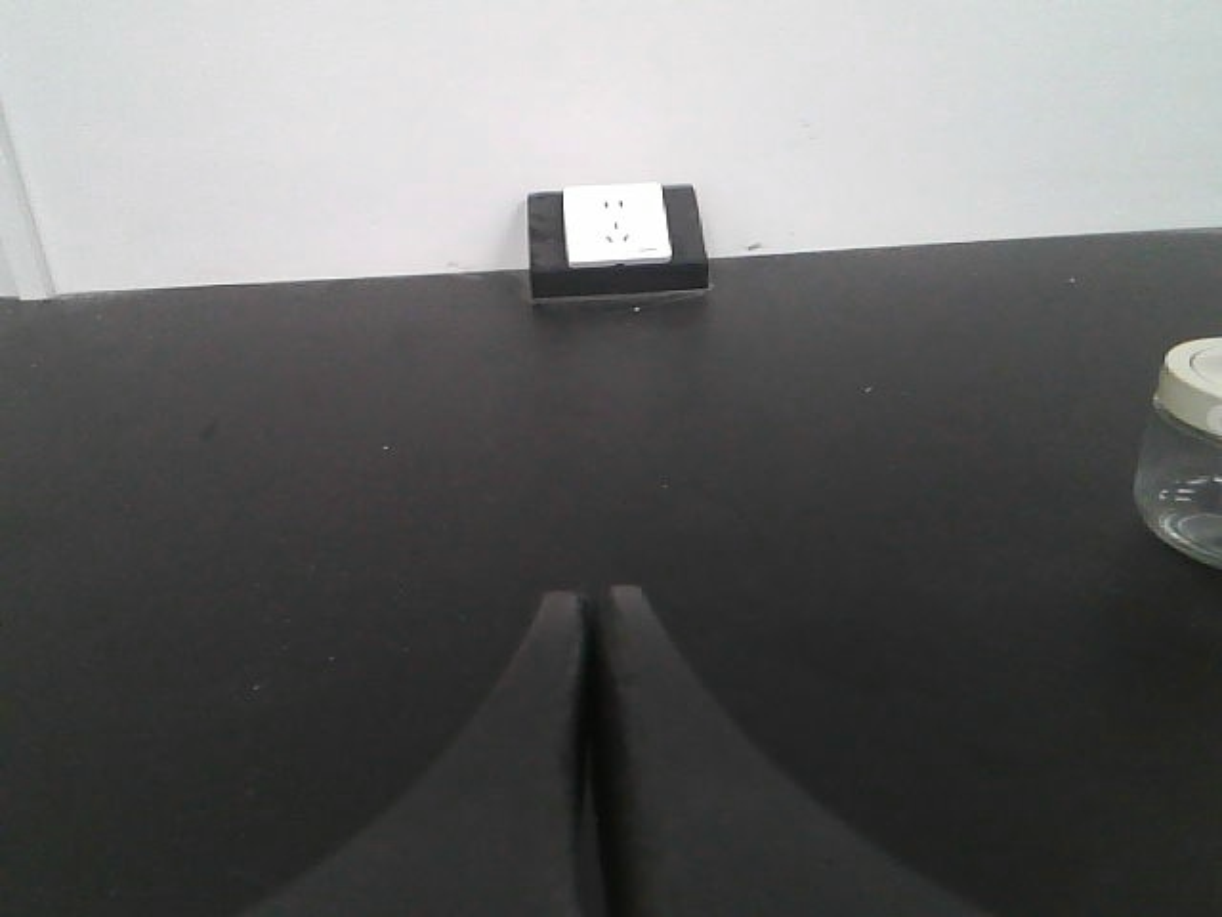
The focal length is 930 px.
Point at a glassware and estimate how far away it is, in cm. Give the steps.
Location: (1192, 449)
Edges: (1177, 344), (1177, 551)
Apparent size = 551 − 344 = 207 px
Actual size ≈ 8.8 cm
Distance from the camera = focal length × actual size / apparent size = 930 × 8.8 / 207 = 39.5 cm
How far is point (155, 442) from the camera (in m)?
0.557
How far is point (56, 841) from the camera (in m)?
0.300
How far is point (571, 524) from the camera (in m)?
0.457
